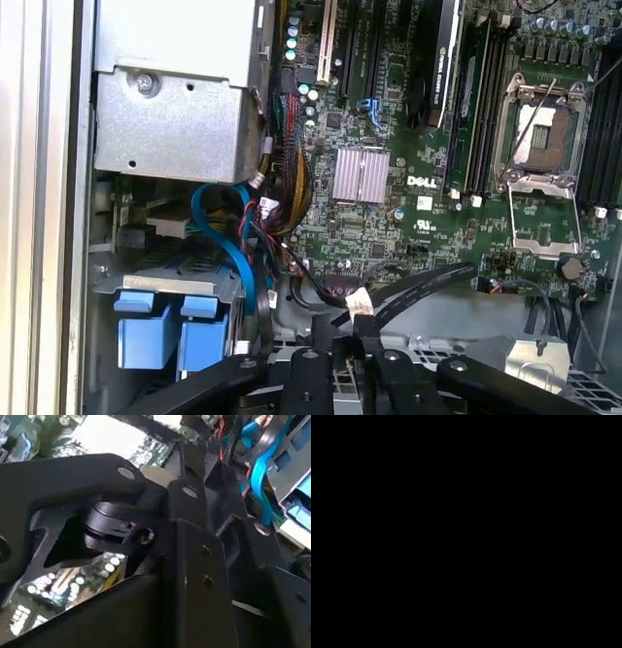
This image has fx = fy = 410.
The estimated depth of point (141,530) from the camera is 109 mm.
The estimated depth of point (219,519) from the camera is 128 mm.
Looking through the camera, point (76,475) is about 98 mm away.
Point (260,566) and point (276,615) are 19 mm apart.
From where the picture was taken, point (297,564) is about 115 mm away.
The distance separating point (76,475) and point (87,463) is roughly 8 mm.
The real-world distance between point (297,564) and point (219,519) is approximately 27 mm.
